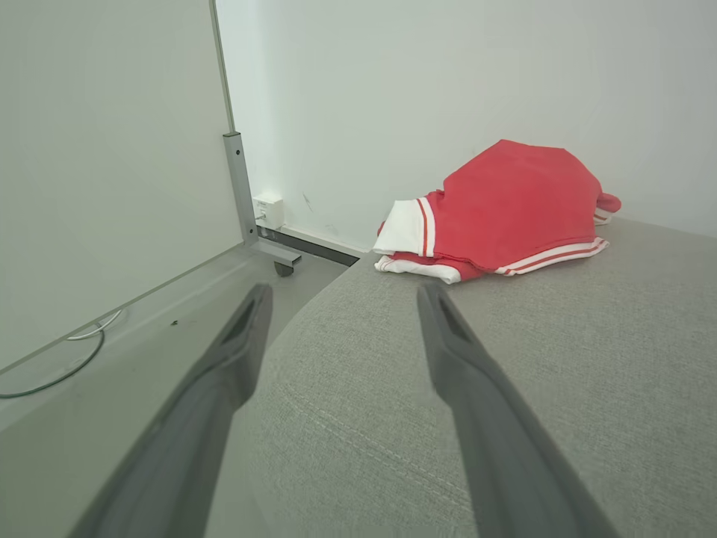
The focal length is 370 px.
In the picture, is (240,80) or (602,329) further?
(240,80)

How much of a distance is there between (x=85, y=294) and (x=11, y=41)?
17.79 inches

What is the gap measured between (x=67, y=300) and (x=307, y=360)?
64.6 cm

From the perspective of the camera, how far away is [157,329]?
829mm

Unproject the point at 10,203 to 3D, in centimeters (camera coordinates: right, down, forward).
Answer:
(-59.5, -11.3, 57.2)

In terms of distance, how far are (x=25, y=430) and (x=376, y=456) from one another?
70.2 centimetres

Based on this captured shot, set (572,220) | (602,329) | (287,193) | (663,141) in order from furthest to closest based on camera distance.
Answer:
(287,193), (663,141), (572,220), (602,329)

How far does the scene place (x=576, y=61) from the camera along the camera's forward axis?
616 millimetres

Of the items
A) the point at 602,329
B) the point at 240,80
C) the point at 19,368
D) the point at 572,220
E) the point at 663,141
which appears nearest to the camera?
the point at 602,329

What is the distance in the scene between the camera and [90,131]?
2.135 ft

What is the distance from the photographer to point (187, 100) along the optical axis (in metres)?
0.80

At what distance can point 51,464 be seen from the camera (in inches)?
20.85

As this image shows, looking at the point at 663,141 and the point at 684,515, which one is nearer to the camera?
the point at 684,515

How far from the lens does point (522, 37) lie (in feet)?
2.10

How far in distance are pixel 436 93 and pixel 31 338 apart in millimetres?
937

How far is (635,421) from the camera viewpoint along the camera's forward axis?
24.3cm

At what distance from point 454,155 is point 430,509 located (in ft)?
2.30

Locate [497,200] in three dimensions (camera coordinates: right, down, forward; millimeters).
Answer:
(162, -80, 432)

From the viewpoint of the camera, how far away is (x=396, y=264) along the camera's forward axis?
15.69 inches

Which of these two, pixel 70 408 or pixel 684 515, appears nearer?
pixel 684 515

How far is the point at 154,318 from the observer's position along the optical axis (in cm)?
86.4

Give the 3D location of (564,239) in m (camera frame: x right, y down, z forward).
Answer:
(0.209, -0.030, 0.374)

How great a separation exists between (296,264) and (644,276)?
0.78 m
